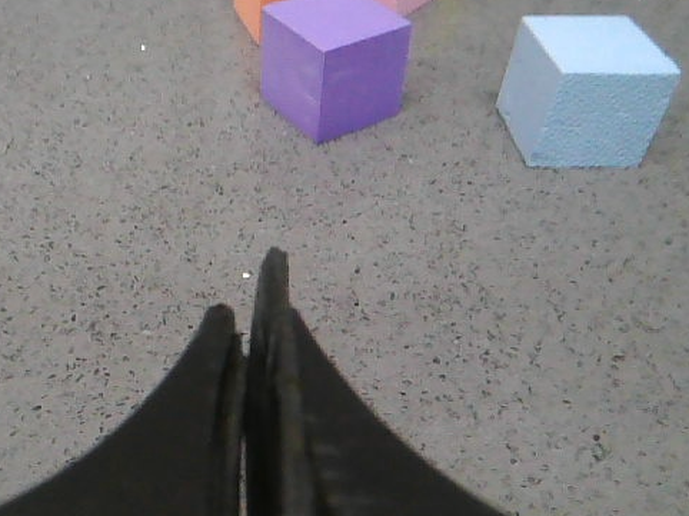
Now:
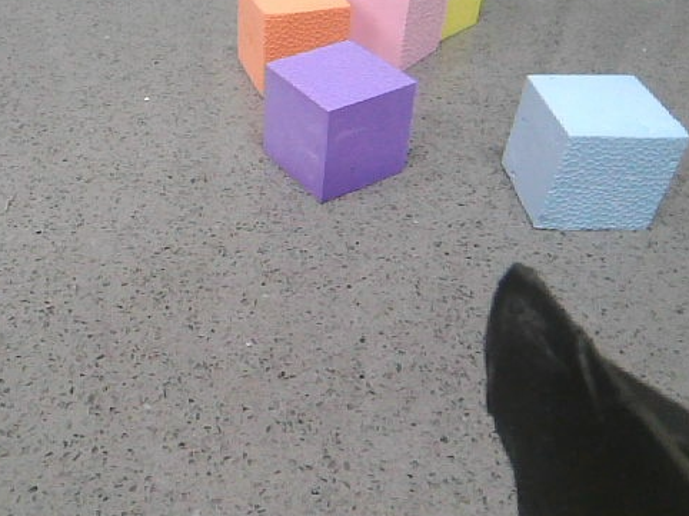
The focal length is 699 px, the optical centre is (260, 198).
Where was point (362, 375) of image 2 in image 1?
[357, 303]
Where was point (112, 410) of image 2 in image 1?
[113, 336]
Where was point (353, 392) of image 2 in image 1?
[348, 318]
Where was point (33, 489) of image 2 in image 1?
[37, 408]
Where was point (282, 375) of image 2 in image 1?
hidden
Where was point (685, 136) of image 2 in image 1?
[676, 72]
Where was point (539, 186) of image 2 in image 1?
[532, 125]
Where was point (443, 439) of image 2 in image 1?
[435, 360]
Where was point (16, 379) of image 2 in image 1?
[18, 308]
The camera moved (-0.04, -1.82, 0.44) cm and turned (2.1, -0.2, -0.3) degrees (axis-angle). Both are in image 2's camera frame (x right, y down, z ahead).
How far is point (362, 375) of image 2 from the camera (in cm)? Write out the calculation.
Same point in image 1: (357, 303)
Lens distortion: small
With the camera's turn undone = (357, 303) rotated by (-2.1, 0.2, 0.3) degrees = (359, 330)
Shift in y = 330 - 375 = -45 px
Pixels from centre = 330 - 198 = 132 px
Depth = (focal length · move down - pixels from centre · move ahead) / shift = (699 · (-1.82) - 132 · 0.44) / (-45) = (-1272.18 - 58.08) / (-45) = -1330.26 / (-45) = 29.6 cm
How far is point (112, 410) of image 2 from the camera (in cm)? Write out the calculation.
Same point in image 1: (113, 336)
Lens distortion: small
With the camera's turn undone = (113, 336) rotated by (-2.1, 0.2, 0.3) degrees = (114, 362)
Shift in y = 362 - 410 = -48 px
Pixels from centre = 362 - 198 = 164 px
Depth = (focal length · move down - pixels from centre · move ahead) / shift = (699 · (-1.82) - 164 · 0.44) / (-48) = (-1272.18 - 72.16) / (-48) = -1344.34 / (-48) = 28.0 cm
